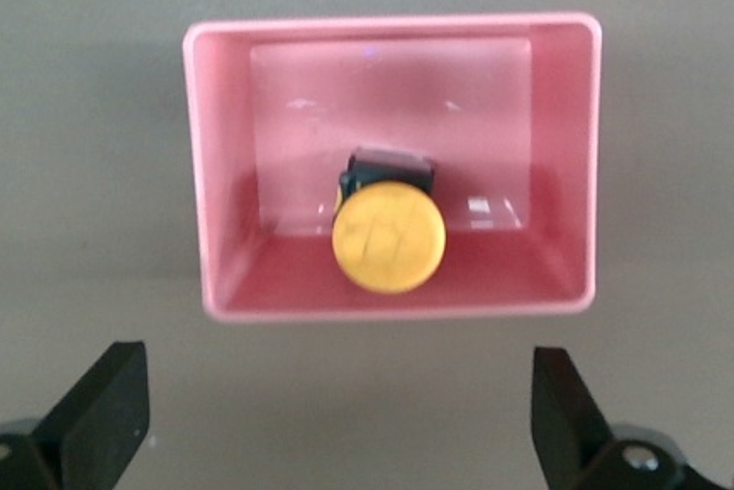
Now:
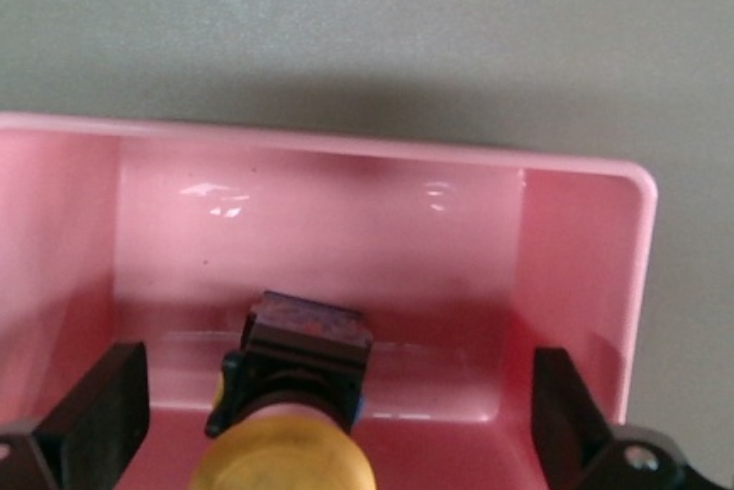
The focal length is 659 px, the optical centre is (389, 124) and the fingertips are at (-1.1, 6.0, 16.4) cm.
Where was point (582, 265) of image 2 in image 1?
[563, 95]
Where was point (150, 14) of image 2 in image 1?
out of view
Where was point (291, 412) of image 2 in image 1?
[388, 184]
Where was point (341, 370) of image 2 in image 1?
[416, 178]
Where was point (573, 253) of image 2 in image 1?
[558, 89]
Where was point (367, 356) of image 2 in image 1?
[431, 171]
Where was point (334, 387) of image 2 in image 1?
[413, 181]
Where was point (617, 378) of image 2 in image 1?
[587, 178]
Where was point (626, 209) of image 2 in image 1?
[583, 47]
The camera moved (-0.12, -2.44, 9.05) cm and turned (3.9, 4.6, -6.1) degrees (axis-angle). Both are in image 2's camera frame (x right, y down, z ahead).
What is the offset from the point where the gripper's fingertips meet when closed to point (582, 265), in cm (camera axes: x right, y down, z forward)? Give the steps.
In image 1: (563, 95)
Lens distortion: small
Corrected for the turn = (563, 95) rotated by (-3.9, -4.6, 6.1) degrees = (507, 155)
Disparity in y = 155 - 265 = -110 px
Pixels from centre = 155 - 124 = 31 px
Depth = (focal length × move down - pixels from centre × move ahead) / disparity = (659 × (-2.44) - 31 × 9.05) / (-110) = (-1607.96 - 280.55) / (-110) = -1888.51 / (-110) = 17.2 cm
Right of the camera = (x - centre x) × depth / focal length = (582 - 389) × 17.2 / 659 = 5.0 cm
Down from the camera = (y - centre y) × depth / focal length = (265 - 124) × 17.2 / 659 = 3.7 cm
Offset = (right, down, depth) - fingertips = (5.0, 3.7, 17.2) - (-1.1, 6.0, 16.4) = (6.1, -2.3, 0.8) cm
Is that point where the fingertips would close? no
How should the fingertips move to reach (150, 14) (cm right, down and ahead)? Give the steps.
In image 1: out of view, so can't triangulate
Depth ≈ 19.6 cm
Right of the camera = (x - centre x) × depth / focal length = (150 - 389) × 19.6 / 659 = -7.1 cm
Down from the camera = (y - centre y) × depth / focal length = (14 - 124) × 19.6 / 659 = -3.3 cm
Offset = (right, down, depth) - fingertips = (-7.1, -3.3, 19.6) - (-1.1, 6.0, 16.4) = (-6.0, -9.3, 3.2) cm
Is that point where the fingertips would close? no
